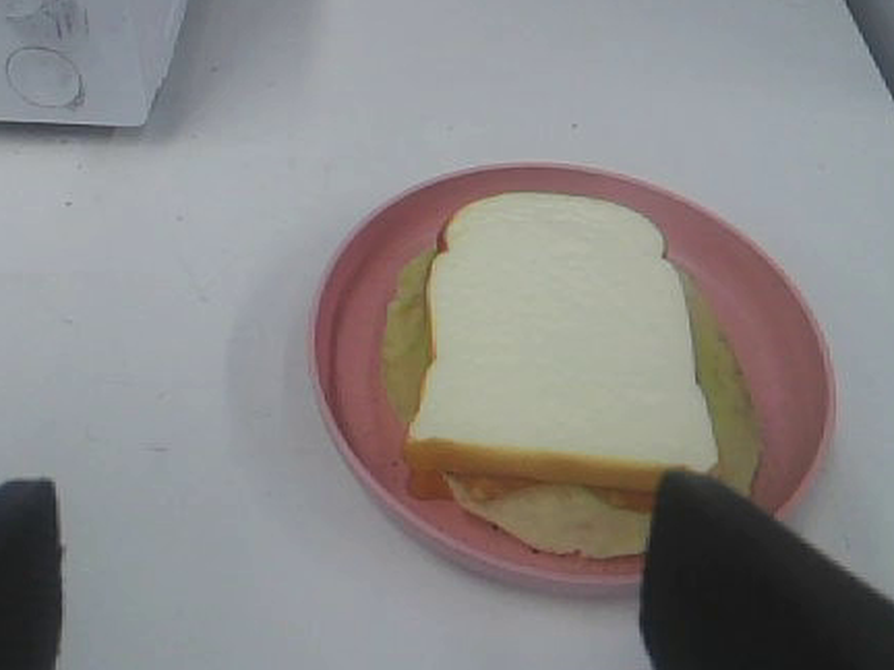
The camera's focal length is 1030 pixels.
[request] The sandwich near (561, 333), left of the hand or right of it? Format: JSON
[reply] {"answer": "right"}
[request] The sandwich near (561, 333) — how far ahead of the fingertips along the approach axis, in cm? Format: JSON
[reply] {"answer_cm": 25.7}
